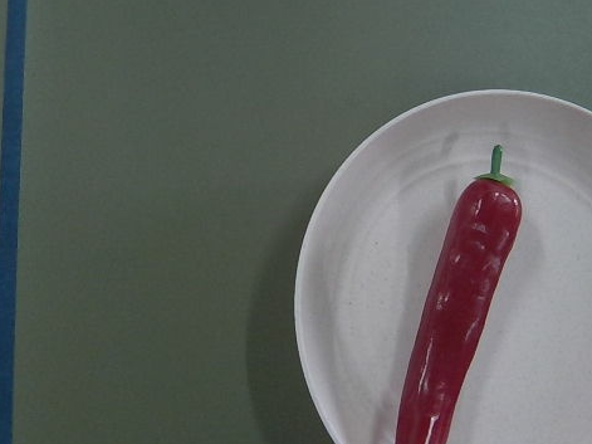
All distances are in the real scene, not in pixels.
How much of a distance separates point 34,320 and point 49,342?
0.014m

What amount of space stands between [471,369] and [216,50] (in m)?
0.223

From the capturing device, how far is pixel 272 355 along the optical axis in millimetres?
304

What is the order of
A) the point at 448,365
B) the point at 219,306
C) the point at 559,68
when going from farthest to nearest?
1. the point at 559,68
2. the point at 219,306
3. the point at 448,365

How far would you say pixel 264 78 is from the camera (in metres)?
0.331

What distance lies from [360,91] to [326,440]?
19.1cm

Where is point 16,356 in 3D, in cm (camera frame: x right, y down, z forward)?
(-13.8, 6.7, 29.4)

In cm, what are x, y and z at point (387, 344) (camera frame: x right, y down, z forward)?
(4.8, 6.3, 30.4)

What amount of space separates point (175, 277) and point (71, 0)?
0.167m

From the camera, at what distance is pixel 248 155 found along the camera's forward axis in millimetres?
322

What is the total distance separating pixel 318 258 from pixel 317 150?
6.6 centimetres

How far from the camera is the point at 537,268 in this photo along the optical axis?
31.8 cm

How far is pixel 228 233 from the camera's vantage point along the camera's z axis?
0.314m

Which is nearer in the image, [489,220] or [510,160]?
[489,220]

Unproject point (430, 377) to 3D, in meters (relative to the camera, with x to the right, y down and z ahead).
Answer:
(0.066, 0.076, 0.285)

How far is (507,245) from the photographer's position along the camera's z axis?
0.294 m

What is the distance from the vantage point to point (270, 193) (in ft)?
1.048

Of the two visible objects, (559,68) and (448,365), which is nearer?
(448,365)

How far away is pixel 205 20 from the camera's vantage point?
13.16 inches

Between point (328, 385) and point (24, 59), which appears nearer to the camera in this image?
point (328, 385)

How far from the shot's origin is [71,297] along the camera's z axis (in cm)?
30.1

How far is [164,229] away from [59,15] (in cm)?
13.5

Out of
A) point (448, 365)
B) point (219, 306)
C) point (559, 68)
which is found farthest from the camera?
point (559, 68)
